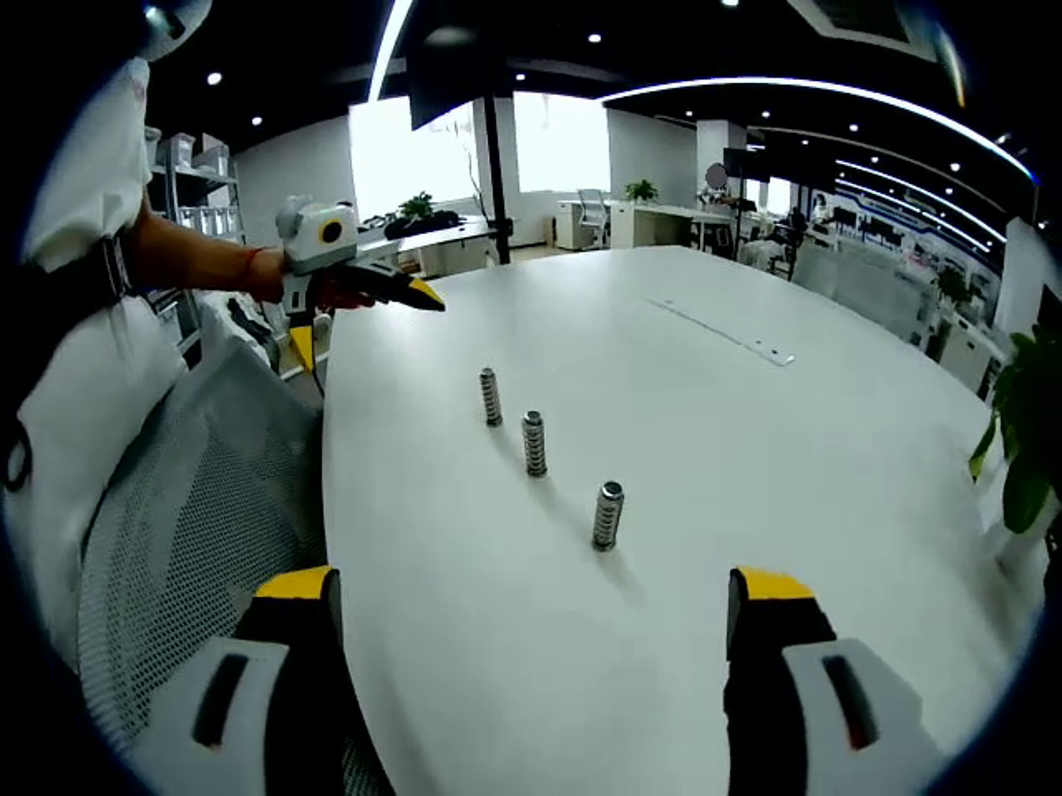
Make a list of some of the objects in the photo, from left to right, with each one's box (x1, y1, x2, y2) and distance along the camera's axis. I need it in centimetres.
- white desk: [324, 247, 1034, 796], 27.1 cm
- white desk: [358, 216, 493, 277], 283.9 cm
- green potted plant: [400, 192, 435, 219], 268.6 cm
- metal spring: [480, 368, 503, 426], 30.8 cm
- metal spring: [523, 411, 548, 478], 25.3 cm
- white desk: [554, 201, 596, 250], 450.2 cm
- white office chair: [577, 189, 609, 249], 411.4 cm
- metal spring: [592, 481, 624, 551], 19.6 cm
- white desk: [607, 201, 735, 249], 344.3 cm
- green potted plant: [626, 179, 659, 202], 369.7 cm

